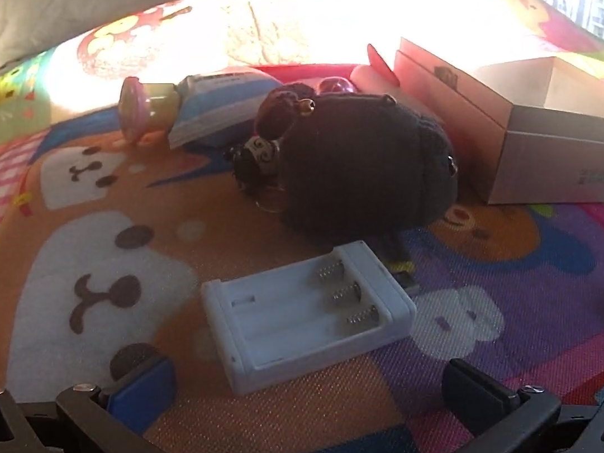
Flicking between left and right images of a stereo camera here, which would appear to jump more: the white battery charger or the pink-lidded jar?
The white battery charger.

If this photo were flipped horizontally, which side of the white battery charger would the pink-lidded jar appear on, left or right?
Right.

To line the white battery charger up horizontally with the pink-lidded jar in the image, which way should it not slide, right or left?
Right.

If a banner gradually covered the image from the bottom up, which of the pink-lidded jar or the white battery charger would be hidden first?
The white battery charger.

